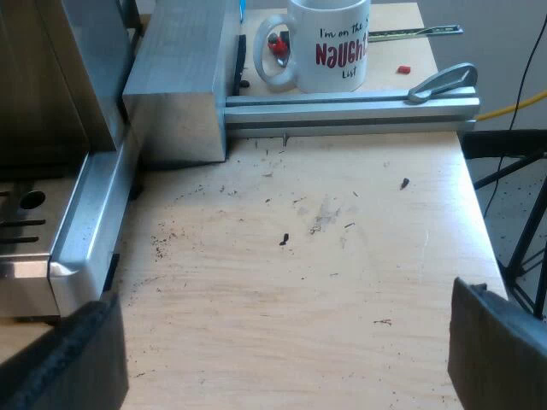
estimated depth of the spot at (433, 258) (centimeters) = 39.8
distance from camera to the mug near (329, 47) (centimeters) = 50.2
which farther the spot at (373, 305) vs the spot at (226, 78) = spot at (226, 78)
